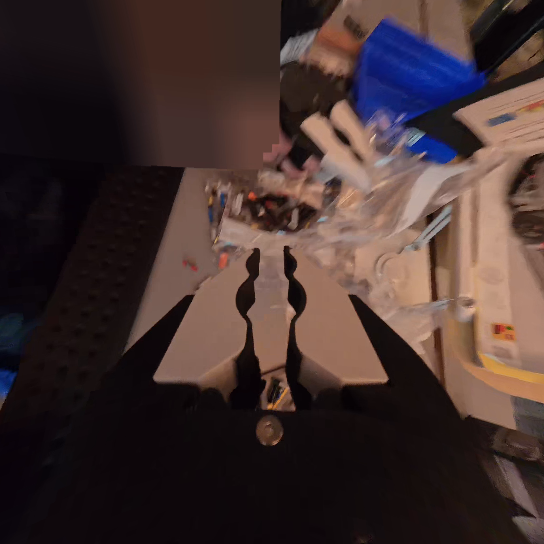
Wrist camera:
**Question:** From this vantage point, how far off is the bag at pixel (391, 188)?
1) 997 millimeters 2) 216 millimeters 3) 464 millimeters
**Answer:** 2

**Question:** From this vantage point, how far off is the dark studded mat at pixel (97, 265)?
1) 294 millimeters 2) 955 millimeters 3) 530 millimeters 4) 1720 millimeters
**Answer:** 1

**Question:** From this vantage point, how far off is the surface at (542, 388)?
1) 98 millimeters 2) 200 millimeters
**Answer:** 2

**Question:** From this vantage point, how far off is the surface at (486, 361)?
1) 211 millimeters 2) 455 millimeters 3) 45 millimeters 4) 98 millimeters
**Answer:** 1

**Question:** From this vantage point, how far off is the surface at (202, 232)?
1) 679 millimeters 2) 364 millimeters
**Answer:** 2

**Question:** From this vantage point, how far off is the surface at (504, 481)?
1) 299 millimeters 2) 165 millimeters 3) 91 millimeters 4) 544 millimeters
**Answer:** 1

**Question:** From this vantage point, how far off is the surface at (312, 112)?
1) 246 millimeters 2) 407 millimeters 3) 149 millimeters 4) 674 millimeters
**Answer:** 1

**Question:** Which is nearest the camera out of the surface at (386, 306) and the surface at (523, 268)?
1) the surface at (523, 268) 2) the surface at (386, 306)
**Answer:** 1

